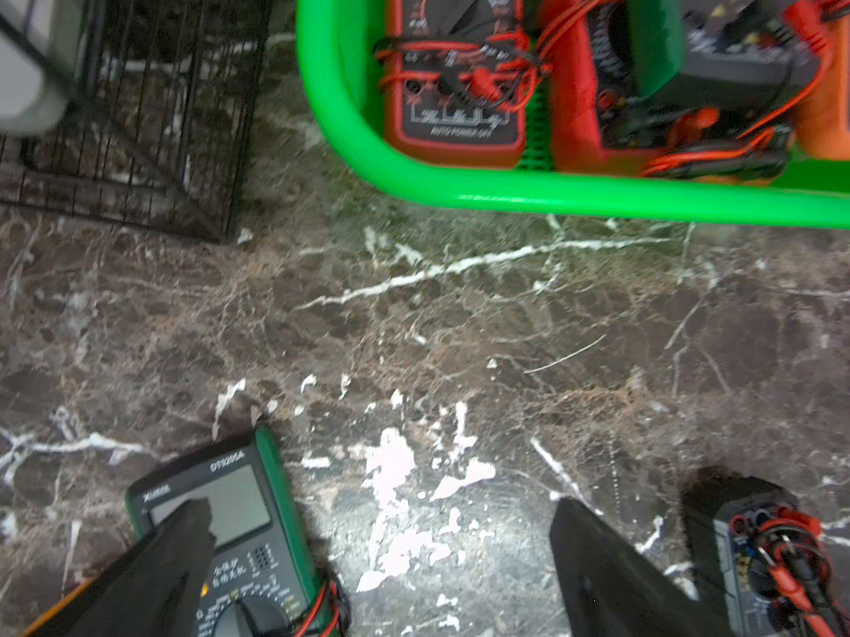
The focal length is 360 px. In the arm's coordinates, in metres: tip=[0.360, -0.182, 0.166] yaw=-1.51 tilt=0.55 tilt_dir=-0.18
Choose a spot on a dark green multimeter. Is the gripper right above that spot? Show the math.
Dark green multimeter: pixel (261, 586)
Spot straight below the gripper: (348, 407)
Offset right in the picture ~ -0.052 m
Offset up in the picture ~ -0.092 m
Picture right, in the arm's axes = (cos(yaw), sin(yaw)) = (cos(-1.51), sin(-1.51)) = (0.061, -0.998)
Picture up, in the arm's axes = (-sin(yaw), cos(yaw)) = (0.998, 0.061)
Move = offset right * picture right + offset up * picture up = -0.052 * (0.061, -0.998) + (-0.092) * (0.998, 0.061) = (-0.095, 0.046) m
New position = tip + move = (0.360, -0.182) + (-0.095, 0.046) = (0.265, -0.136) m
Length of the move = sqrt((-0.095)**2 + 0.046**2) = 0.106 m
Lined up (within 0.02 m)? 0.106 >= 0.02, so no
